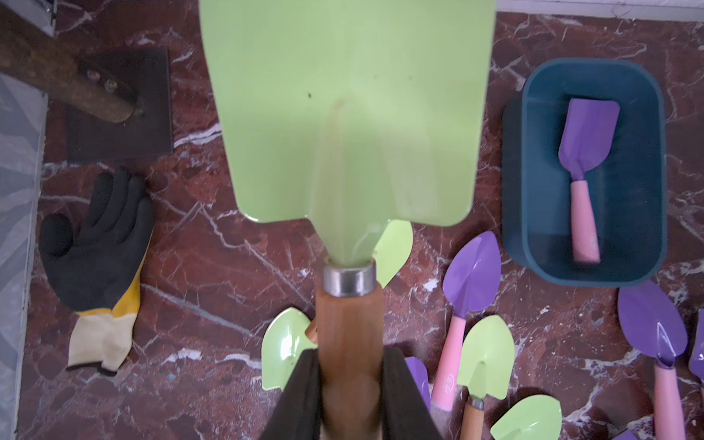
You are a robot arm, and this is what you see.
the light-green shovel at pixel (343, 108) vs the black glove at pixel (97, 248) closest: light-green shovel
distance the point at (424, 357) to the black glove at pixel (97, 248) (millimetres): 434
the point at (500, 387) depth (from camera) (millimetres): 342
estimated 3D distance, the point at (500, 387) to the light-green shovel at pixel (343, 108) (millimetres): 412
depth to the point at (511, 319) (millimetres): 353
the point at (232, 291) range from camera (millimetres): 349
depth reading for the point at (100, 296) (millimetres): 327
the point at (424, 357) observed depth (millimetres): 349
